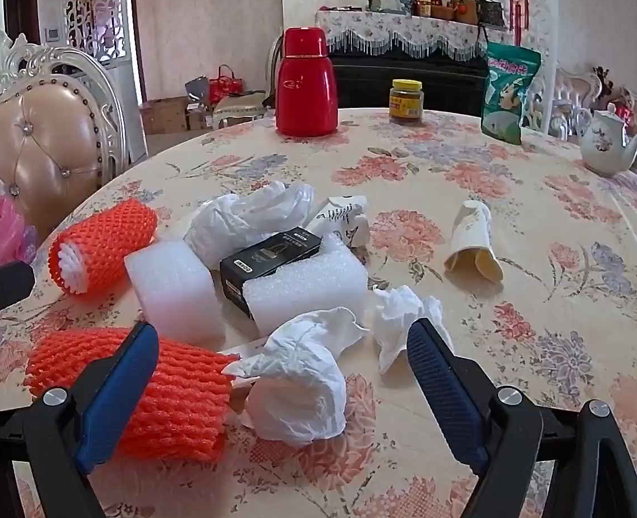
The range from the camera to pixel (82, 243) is 24.7 cm.
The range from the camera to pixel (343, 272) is 24.6 cm.
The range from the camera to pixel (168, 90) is 362.8 cm.
